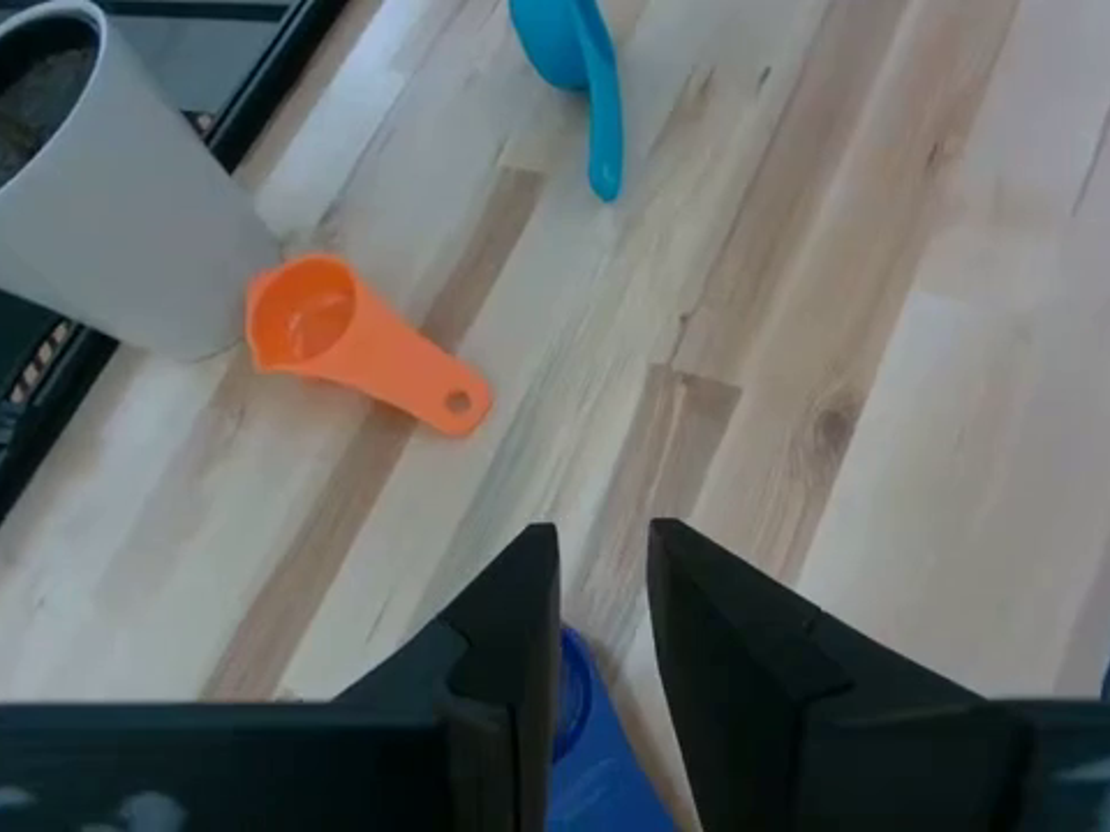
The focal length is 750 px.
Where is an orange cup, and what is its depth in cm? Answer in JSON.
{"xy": [317, 315], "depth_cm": 38.5}
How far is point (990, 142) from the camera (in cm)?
29.8
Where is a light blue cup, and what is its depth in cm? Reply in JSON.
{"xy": [574, 45], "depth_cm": 35.1}
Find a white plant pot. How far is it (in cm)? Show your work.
Pixel: (121, 234)
Opposite edges: (37, 301), (140, 66)
Apparent size = sqrt((140 - 37)^2 + (301 - 66)^2) = 257 px
Actual size: about 11.6 cm
Distance from the camera = focal length * actual size / apparent size = 750 * 11.6 / 257 = 33.9 cm
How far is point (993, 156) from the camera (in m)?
0.295
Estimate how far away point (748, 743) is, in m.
0.069
